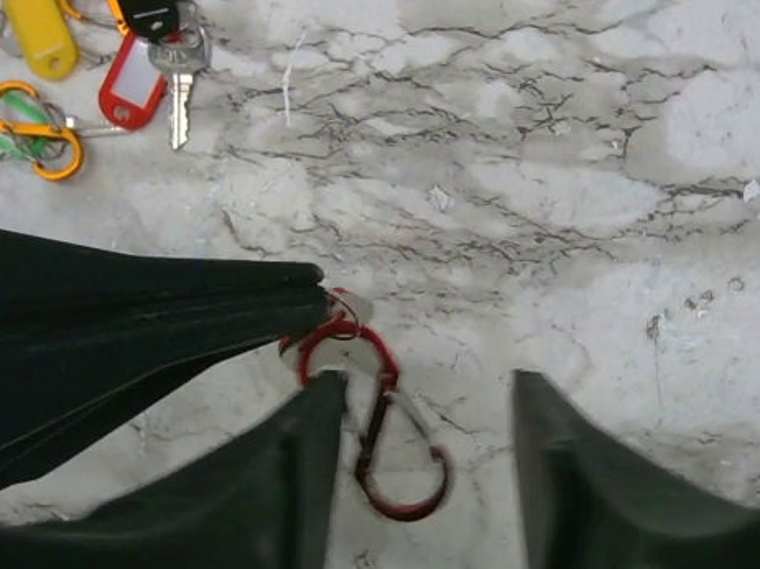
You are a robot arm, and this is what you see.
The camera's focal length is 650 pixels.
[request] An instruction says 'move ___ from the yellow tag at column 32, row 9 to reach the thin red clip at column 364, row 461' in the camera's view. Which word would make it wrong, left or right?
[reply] left
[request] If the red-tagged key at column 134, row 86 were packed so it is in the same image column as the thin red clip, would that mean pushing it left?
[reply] no
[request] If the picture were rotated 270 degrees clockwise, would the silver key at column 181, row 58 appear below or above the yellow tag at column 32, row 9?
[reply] above
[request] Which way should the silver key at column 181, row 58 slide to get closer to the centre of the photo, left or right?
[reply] right
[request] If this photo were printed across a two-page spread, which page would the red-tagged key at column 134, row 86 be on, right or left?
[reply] left
